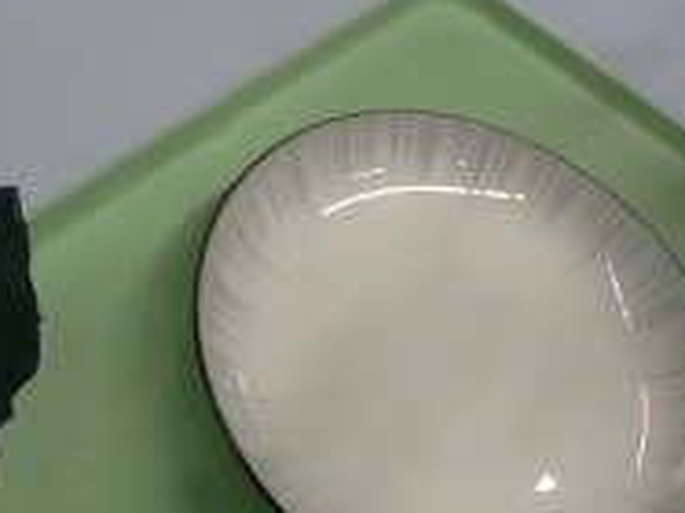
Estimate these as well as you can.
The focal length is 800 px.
Input: Distance between pixel 393,456 and pixel 551,276 please
Use centimetres.
Output: 10.1 cm
Input: How far does the plate at 463,368 sit from pixel 430,170 in centimetres?
Output: 7.8 cm
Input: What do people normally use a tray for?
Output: A tray is normally used for carrying or holding things such as food and dishes.
Input: Please report the distance between the lens and the plate at 463,368. Use centimetres.
Output: 27.8 cm
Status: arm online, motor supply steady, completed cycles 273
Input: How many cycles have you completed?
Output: 273 cycles.
Input: Now determine: pixel 393,456 or pixel 430,170, which is farther from the camera?
Output: pixel 430,170
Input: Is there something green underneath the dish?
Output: Yes, the dish is sitting on a green surface with a raised edge.
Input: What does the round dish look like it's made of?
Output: It looks like glazed ceramic.
